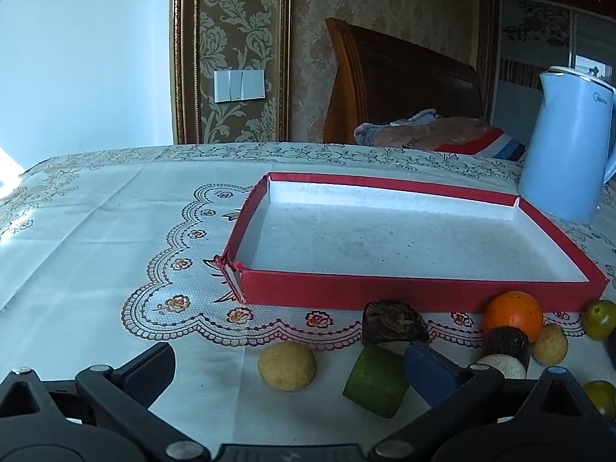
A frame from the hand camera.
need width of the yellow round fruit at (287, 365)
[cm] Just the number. 3.1
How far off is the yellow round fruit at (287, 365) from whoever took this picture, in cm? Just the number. 17.6
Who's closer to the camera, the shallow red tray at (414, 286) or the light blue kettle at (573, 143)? shallow red tray
